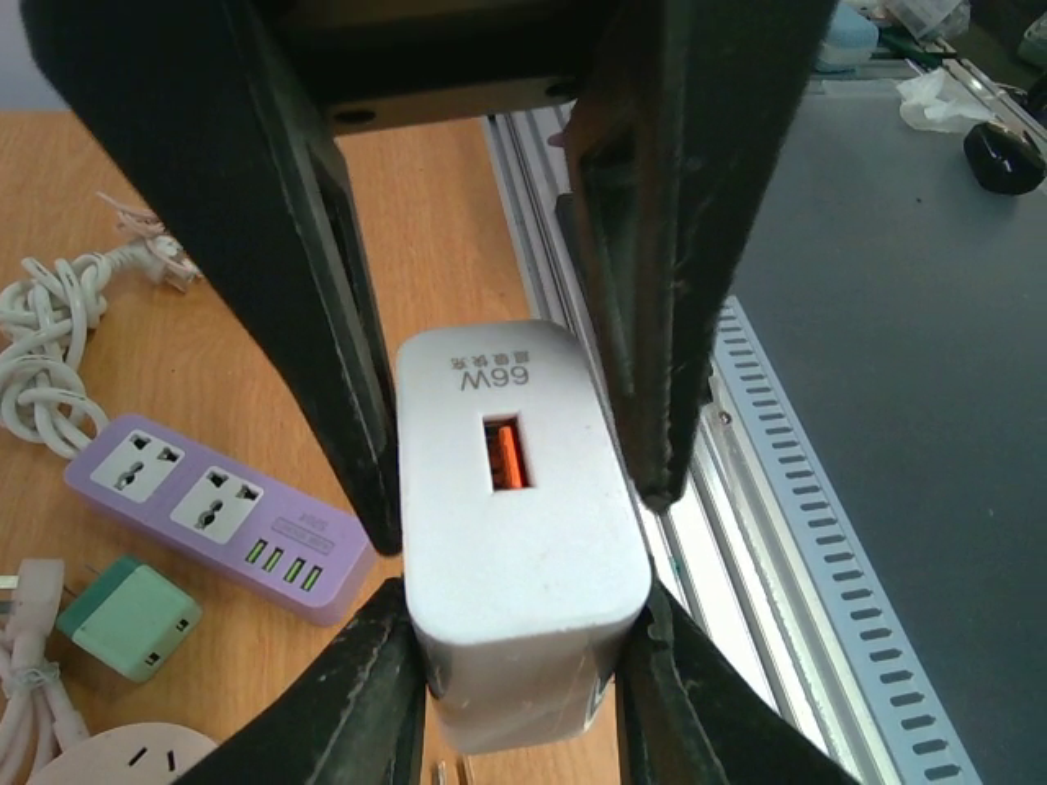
1. The plug at <133, 617> width? Reply in plain English.
It's about 0.049 metres across.
2. Which is nearer to the camera, would you say: the white cube adapter at <525, 555> or the plug at <133, 617>? Reply in plain English.
The white cube adapter is closer to the camera.
